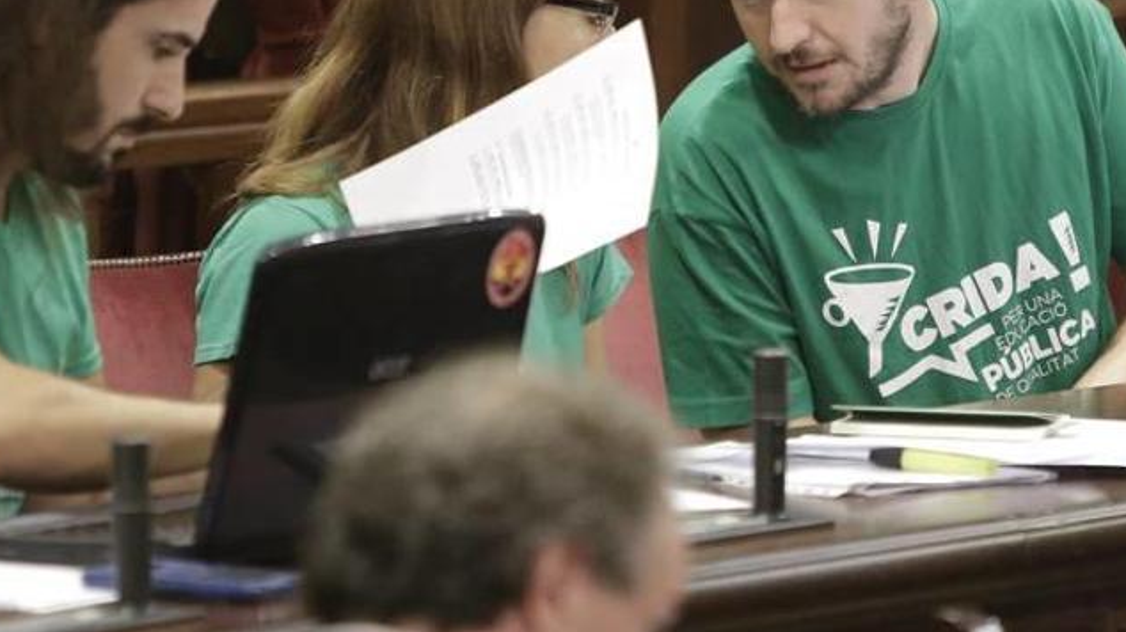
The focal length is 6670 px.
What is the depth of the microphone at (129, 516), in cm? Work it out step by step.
Edge pixels: (129, 442), (135, 610)
Real span across the line of sight ≈ 13.2 cm
Span in pixels = √((135 - 129)² + (610 - 442)²) = 168 px
Distance = focal length · real span / span in pixels = 6670 · 13.2 / 168 = 524.1 cm
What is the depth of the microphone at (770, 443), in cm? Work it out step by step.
Edge pixels: (771, 348), (770, 518)
Real span across the line of sight ≈ 15.4 cm
Span in pixels = √((771 - 770)² + (518 - 348)²) = 170 px
Distance = focal length · real span / span in pixels = 6670 · 15.4 / 170 = 604.2 cm
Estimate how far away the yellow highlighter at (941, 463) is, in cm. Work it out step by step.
Edge pixels: (868, 455), (998, 470)
Real span across the line of sight ≈ 12.6 cm
Span in pixels = √((998 - 868)² + (470 - 455)²) = 131 px
Distance = focal length · real span / span in pixels = 6670 · 12.6 / 131 = 641.5 cm
